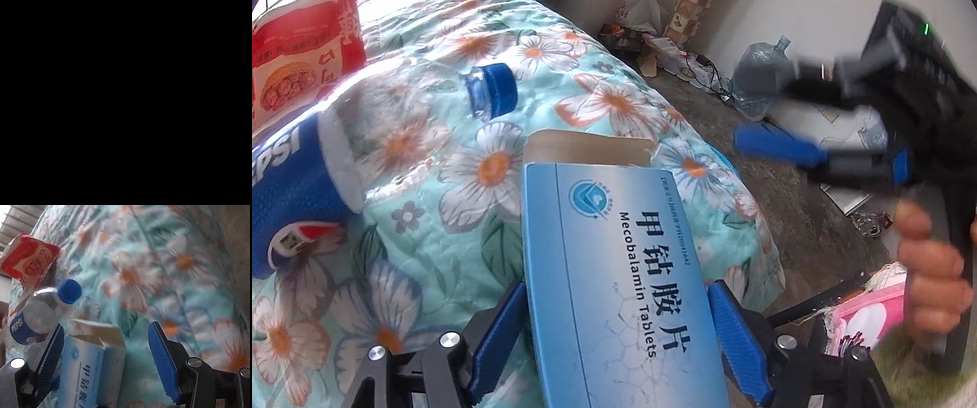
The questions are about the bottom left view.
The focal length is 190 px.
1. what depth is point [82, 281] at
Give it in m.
0.246
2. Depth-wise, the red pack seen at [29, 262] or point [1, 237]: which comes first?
red pack seen at [29, 262]
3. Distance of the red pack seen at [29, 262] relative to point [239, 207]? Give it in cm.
76.1
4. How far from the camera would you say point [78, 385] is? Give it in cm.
14.9
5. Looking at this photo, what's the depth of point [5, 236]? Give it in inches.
82.5
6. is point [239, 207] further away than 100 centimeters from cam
No.
